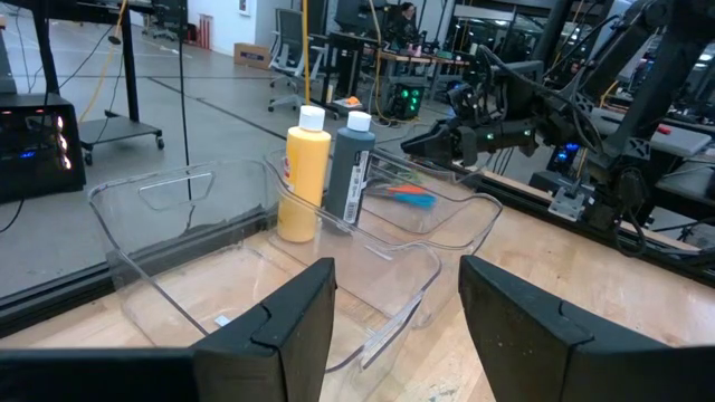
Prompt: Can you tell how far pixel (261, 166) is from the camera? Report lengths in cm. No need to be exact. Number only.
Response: 41

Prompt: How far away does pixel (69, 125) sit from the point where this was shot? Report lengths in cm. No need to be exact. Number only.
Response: 203

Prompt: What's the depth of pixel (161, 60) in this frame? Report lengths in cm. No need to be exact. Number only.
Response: 502

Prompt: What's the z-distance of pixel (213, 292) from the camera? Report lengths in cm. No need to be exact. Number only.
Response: 36

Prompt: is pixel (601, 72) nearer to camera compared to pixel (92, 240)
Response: Yep

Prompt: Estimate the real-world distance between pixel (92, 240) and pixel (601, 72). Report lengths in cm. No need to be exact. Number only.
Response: 209

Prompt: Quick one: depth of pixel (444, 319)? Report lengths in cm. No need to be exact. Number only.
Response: 39

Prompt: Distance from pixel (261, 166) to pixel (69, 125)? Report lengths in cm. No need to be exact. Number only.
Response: 227

